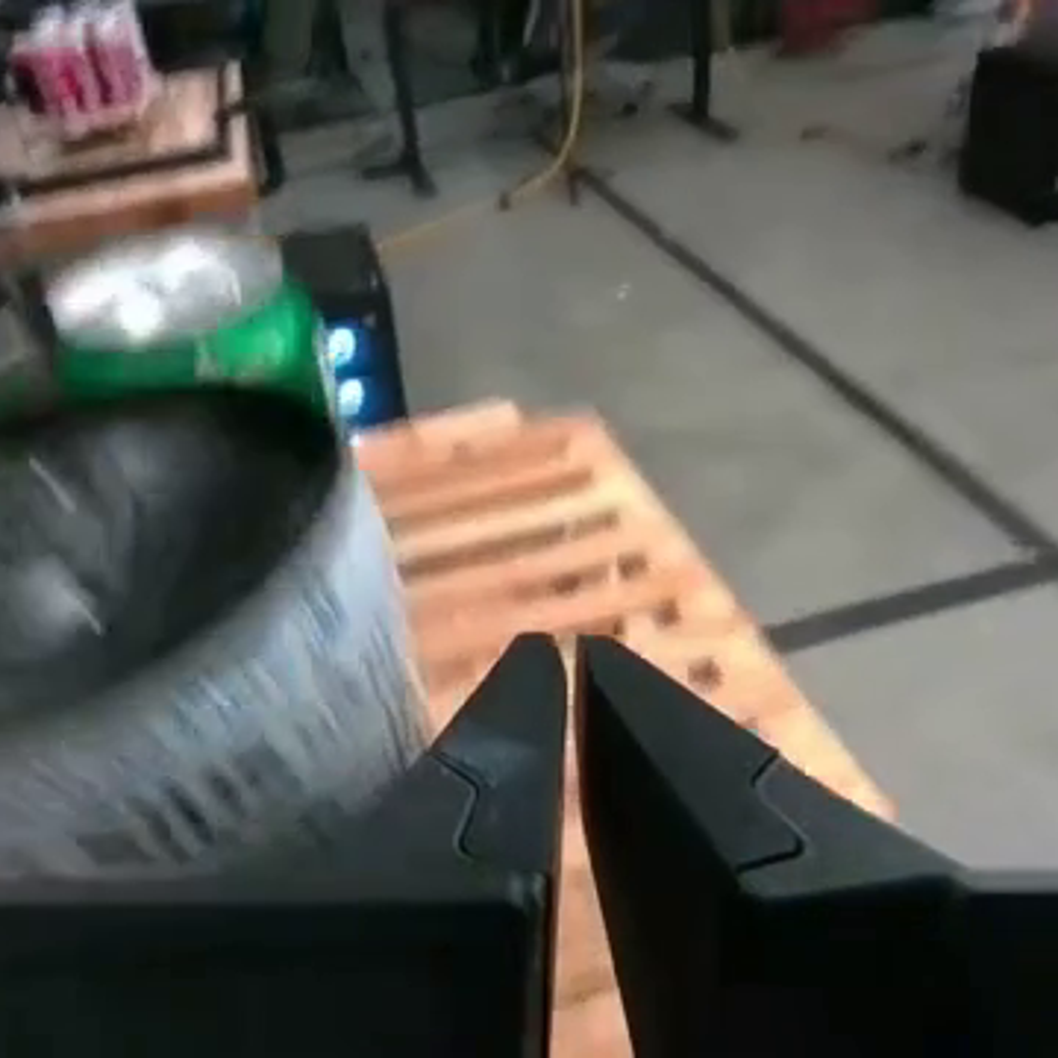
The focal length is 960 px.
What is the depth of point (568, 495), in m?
0.35
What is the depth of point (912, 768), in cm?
141.8
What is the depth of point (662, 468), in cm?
215.4
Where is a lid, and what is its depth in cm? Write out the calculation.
Position in the image: (183, 280)
Opposite edges: (50, 310), (281, 264)
Size in pixels = sqrt((281 - 50)^2 + (310 - 264)^2) = 236 px
Physical size ≈ 5.4 cm
Depth = focal length * physical size / size in pixels = 960 * 5.4 / 236 = 22.0 cm
